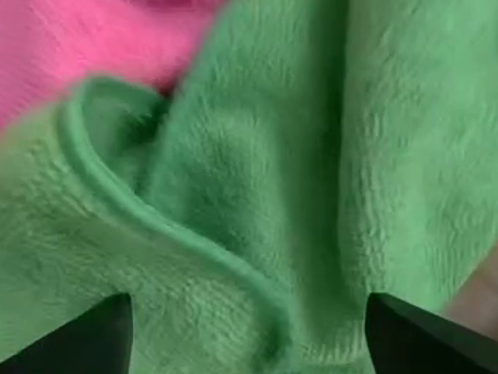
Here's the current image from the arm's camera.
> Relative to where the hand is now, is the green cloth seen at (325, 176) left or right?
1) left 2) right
2
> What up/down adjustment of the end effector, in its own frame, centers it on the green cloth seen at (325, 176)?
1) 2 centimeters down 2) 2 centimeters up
2
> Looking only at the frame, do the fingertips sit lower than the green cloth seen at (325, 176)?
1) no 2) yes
2
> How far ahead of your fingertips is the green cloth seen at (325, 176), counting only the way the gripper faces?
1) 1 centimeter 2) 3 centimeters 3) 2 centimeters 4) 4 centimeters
4
